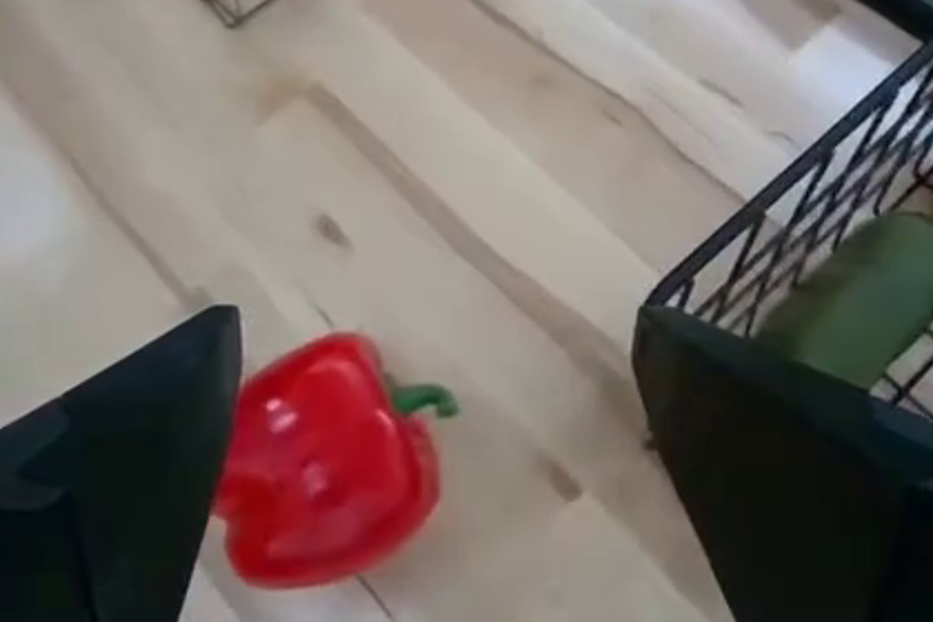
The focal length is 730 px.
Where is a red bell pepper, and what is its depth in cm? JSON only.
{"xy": [329, 489], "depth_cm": 22.5}
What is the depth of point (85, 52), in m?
0.389
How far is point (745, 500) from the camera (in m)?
0.086
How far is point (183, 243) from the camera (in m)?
0.338
